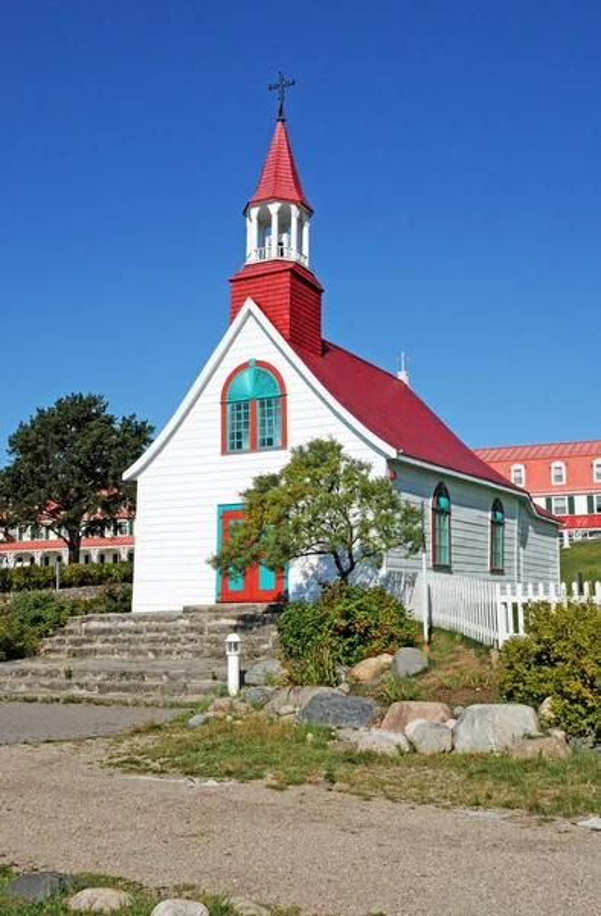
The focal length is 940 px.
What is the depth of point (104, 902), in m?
5.059
